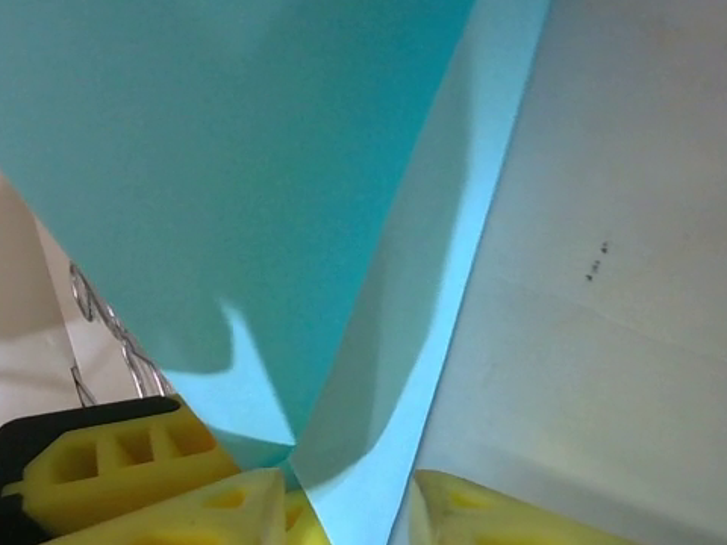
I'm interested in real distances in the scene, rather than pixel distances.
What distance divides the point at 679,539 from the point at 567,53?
0.073 m

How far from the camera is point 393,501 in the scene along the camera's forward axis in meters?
0.139

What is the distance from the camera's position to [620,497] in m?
0.096

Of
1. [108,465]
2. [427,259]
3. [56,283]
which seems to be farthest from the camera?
[56,283]

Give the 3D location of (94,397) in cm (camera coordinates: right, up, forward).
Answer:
(-25.3, -11.7, 54.5)

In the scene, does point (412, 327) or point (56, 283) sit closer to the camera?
point (412, 327)

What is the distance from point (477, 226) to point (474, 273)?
11 mm

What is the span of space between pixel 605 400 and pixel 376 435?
0.143 ft

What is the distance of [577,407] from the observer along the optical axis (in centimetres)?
9.7

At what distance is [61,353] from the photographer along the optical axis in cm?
60.7

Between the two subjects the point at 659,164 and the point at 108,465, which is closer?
the point at 659,164

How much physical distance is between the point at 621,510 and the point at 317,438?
0.051 metres

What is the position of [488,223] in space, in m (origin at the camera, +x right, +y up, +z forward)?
(0.021, 0.008, 0.102)

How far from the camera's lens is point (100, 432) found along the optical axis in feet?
0.428

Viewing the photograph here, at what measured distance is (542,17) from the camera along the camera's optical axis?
81 millimetres

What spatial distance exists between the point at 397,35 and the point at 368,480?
0.286 feet

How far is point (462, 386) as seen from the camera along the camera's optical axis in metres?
0.119

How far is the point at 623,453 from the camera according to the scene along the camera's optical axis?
93 mm

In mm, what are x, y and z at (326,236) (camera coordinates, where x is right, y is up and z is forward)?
(-5, 5, 86)

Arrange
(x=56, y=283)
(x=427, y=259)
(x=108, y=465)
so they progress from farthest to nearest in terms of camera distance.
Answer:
1. (x=56, y=283)
2. (x=108, y=465)
3. (x=427, y=259)

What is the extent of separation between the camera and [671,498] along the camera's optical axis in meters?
0.088

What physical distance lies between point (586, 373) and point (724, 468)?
2.2cm
